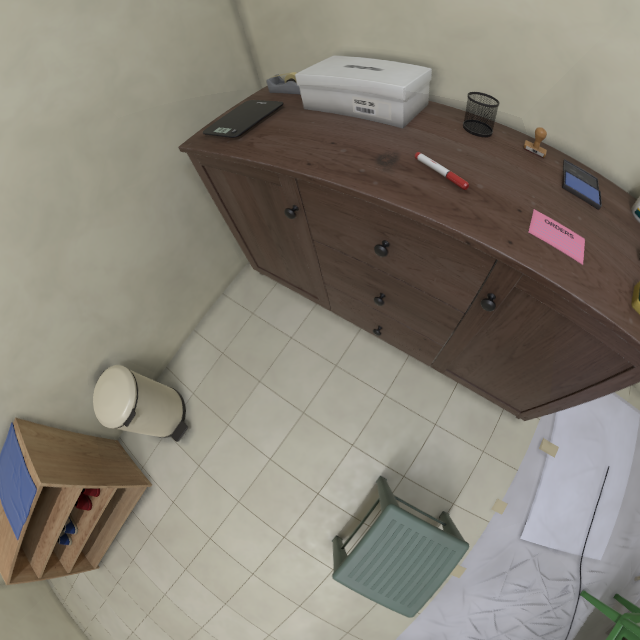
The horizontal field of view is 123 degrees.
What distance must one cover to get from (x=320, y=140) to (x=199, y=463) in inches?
50.17

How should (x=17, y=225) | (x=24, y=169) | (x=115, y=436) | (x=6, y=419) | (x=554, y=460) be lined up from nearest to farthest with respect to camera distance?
(x=24, y=169)
(x=17, y=225)
(x=6, y=419)
(x=554, y=460)
(x=115, y=436)

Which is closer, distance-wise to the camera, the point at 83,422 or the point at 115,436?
the point at 83,422

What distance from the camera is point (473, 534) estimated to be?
83.8cm

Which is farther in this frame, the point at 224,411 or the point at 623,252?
the point at 224,411

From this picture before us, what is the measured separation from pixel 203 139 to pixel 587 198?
1.040m

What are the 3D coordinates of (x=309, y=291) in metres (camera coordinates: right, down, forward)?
(-0.043, -0.117, 1.226)

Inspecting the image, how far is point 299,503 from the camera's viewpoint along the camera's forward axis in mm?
1006

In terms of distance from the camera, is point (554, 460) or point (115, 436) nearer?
point (554, 460)

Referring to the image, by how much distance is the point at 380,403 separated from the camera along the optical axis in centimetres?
113.0

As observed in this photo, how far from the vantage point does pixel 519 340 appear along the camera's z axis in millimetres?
611

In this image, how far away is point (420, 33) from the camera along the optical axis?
50.0cm

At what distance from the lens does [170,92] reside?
27.19 inches

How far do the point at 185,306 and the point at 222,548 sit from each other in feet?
3.583

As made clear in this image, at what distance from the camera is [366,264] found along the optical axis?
769 mm

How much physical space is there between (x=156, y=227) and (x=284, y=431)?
93.2 centimetres

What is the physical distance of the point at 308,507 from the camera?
995 millimetres

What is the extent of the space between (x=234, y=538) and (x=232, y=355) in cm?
81.6

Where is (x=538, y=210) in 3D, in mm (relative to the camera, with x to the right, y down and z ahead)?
(438, -220, 460)

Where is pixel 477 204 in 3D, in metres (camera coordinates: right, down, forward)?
(0.298, -0.218, 0.483)

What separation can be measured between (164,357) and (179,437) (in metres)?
0.396

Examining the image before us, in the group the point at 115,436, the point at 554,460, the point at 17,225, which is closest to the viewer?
the point at 17,225

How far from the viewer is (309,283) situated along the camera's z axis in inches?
45.30
